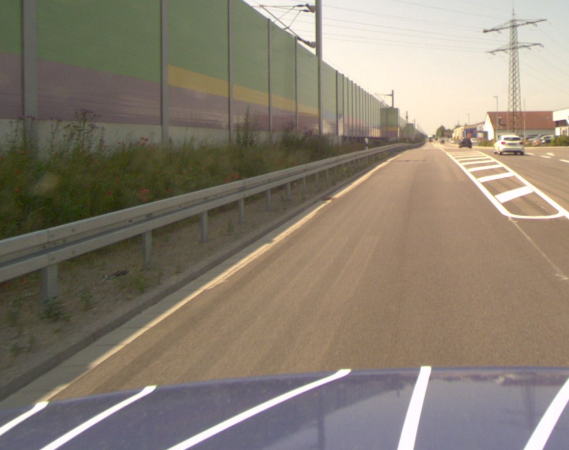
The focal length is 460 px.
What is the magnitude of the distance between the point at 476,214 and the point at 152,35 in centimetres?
852

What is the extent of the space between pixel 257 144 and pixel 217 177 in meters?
3.86

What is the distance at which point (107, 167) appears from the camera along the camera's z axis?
29.7 feet

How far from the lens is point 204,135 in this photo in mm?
14179

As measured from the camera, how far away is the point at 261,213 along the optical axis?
34.8ft

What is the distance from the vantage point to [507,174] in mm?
16921

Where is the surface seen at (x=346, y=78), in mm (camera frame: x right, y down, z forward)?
(4573, -10762, 33454)

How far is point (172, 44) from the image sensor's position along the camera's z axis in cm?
1226

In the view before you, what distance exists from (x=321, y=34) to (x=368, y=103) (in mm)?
19319

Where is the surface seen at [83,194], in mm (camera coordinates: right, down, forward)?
(-2548, -487, 7428)

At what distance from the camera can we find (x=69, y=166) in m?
7.89

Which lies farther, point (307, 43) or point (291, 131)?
point (307, 43)

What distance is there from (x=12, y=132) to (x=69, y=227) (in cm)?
261

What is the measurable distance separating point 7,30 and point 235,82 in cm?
813

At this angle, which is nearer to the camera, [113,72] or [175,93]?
[113,72]

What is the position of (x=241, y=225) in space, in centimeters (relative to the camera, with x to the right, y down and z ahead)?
(-61, -3, 865)

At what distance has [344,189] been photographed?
14.1 metres

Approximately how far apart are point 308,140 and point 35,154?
12.7m

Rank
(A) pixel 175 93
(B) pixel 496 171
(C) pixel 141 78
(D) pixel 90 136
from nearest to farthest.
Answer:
(D) pixel 90 136 < (C) pixel 141 78 < (A) pixel 175 93 < (B) pixel 496 171

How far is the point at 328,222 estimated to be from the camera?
9063mm

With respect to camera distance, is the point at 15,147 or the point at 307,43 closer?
the point at 15,147

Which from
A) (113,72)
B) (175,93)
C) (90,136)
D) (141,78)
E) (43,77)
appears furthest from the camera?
(175,93)

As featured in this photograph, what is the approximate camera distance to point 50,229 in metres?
6.89
